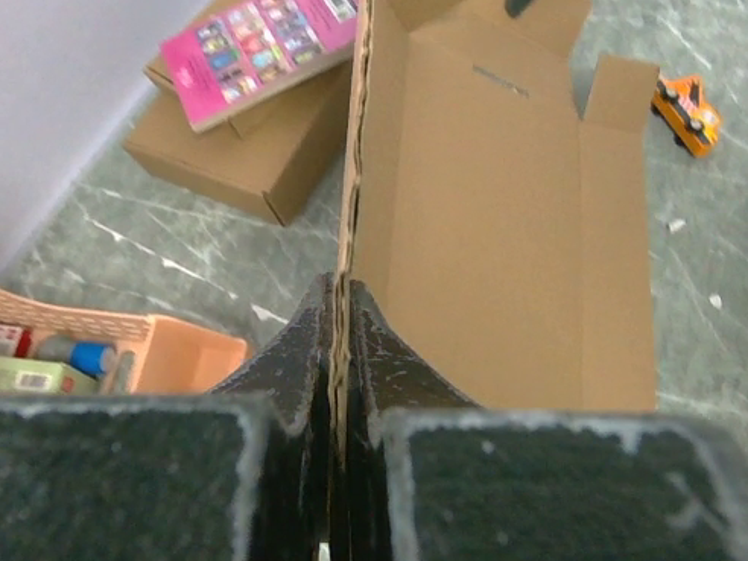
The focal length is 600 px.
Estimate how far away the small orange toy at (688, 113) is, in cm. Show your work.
Physical span ≈ 4.0 cm
Edges: (668, 124), (709, 104)
Span in the image = √((709 − 668)² + (124 − 104)²) = 46 px
Distance = focal length × physical span ÷ span in the image = 600 × 4.0 ÷ 46 = 52.2 cm
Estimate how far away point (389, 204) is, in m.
0.375
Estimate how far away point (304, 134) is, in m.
0.565
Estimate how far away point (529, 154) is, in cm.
45.8
